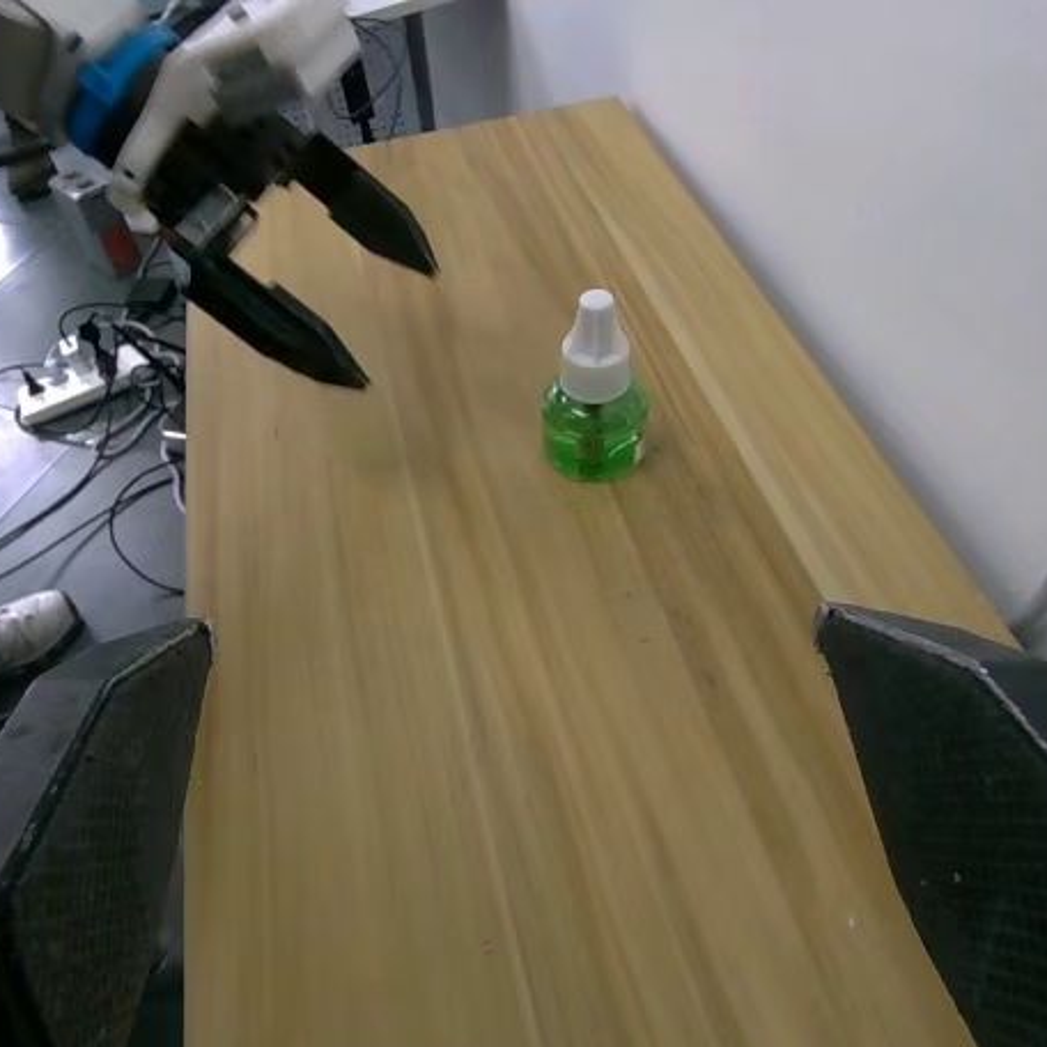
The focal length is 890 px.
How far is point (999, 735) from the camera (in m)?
0.07
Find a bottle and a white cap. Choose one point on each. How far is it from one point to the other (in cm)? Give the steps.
Bottle: at (593, 412), depth ≈ 36.1 cm
White cap: at (593, 354), depth ≈ 35.1 cm
Offset in the image plane ≈ 2.1 cm
Depth offset = 36.1 − 35.1 = 1.0 cm
Straight-line distance = √(offset in the image plane² + depth offset²) = √(2.1² + 1.0²) = 2.3 cm
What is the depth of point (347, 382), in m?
0.37
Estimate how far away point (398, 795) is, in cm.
29.0
